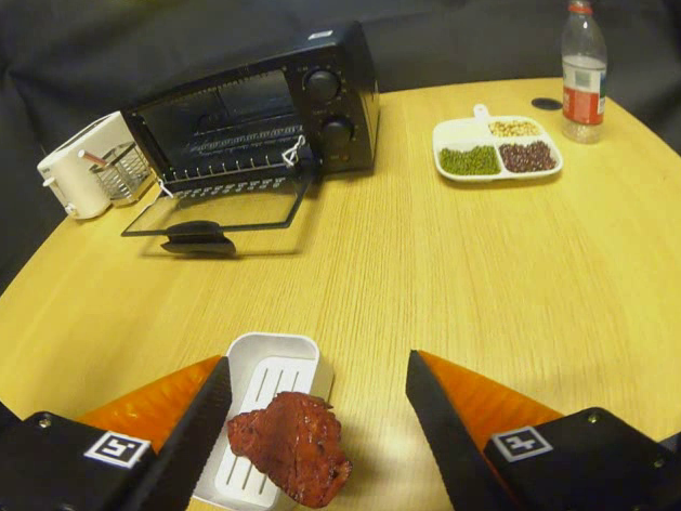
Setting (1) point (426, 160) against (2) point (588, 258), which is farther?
(1) point (426, 160)

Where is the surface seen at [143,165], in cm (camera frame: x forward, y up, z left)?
(56.0, 18.6, 37.2)

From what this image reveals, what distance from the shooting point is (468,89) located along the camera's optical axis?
1.860 feet

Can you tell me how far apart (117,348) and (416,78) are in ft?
2.356

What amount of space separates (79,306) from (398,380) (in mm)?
415

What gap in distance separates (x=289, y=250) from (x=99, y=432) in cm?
29.3

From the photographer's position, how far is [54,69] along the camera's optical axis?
58.9 centimetres

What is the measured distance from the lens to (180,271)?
0.373 m

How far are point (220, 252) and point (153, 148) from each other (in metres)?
0.229

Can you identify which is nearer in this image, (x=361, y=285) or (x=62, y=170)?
(x=361, y=285)

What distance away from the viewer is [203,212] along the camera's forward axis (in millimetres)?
422

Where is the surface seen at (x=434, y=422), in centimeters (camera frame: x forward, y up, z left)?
(11.0, -6.9, -3.5)

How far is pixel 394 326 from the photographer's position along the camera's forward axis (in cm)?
25.8

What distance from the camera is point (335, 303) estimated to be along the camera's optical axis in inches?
11.36

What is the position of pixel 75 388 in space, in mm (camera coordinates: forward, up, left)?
(264, -172, 272)

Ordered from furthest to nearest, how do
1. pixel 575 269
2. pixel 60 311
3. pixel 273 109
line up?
1. pixel 273 109
2. pixel 60 311
3. pixel 575 269

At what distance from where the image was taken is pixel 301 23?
1.790ft

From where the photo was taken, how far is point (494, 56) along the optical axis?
0.540 metres

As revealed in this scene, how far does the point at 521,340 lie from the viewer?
218 millimetres

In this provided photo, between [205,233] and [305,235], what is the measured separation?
0.107 metres

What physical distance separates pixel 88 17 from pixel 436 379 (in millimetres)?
1039

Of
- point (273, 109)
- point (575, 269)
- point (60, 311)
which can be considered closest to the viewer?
point (575, 269)

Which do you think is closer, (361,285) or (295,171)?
(361,285)
